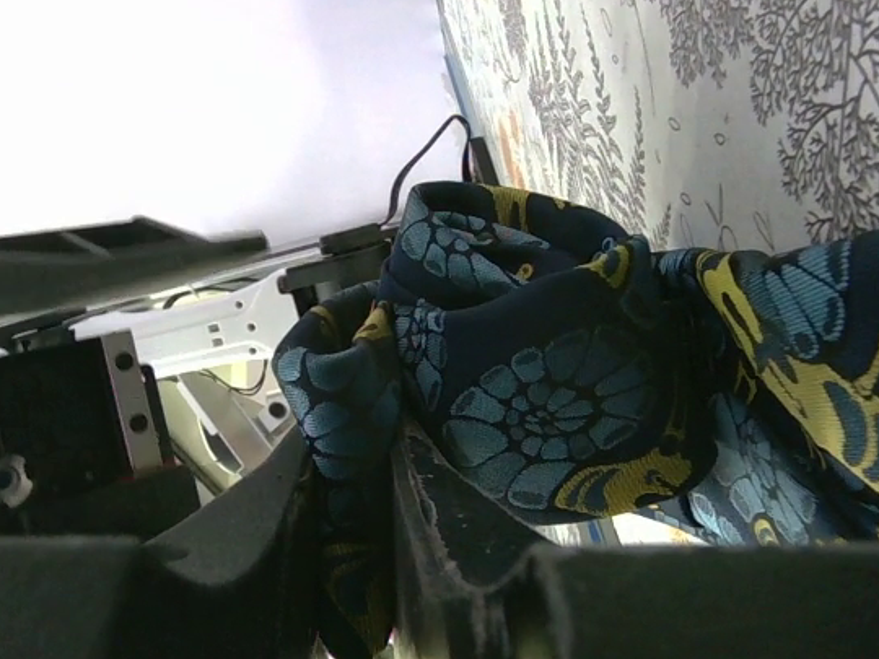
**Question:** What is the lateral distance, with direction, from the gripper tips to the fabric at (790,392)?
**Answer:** right 0.059 m

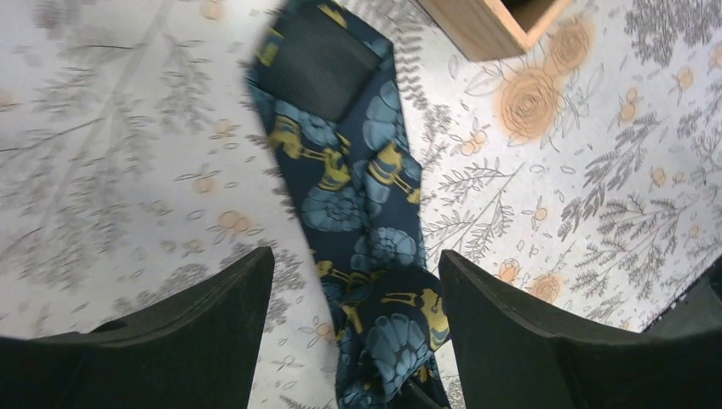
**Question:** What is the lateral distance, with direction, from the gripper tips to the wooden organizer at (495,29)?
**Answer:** right 0.062 m

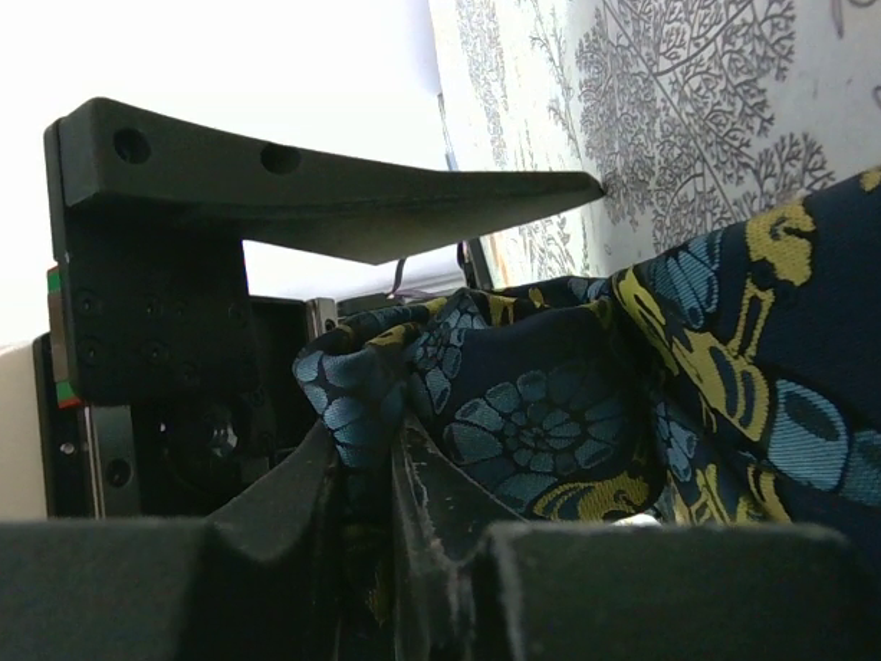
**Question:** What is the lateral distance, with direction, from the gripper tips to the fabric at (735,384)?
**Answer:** right 0.051 m

